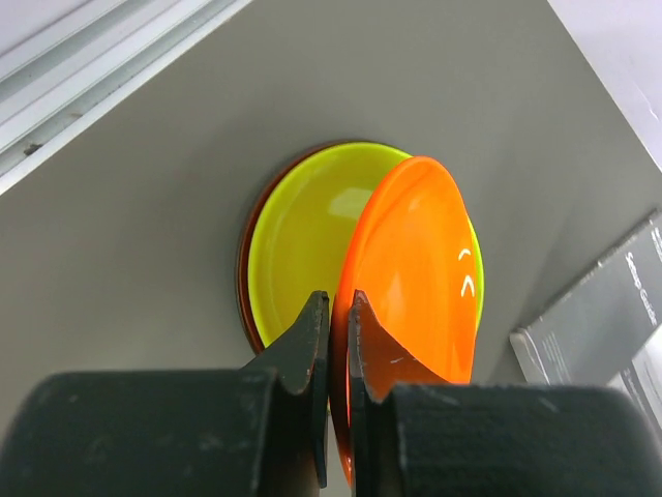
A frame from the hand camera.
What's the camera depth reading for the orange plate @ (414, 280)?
19.7 cm
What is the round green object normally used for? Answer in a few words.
Serving food
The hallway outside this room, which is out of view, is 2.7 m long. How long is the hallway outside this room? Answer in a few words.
2.7 m
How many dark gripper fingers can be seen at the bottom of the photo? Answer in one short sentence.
There are two gripper fingers.
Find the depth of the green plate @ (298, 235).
21.0 cm
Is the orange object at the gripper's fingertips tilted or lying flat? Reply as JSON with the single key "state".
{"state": "tilted"}
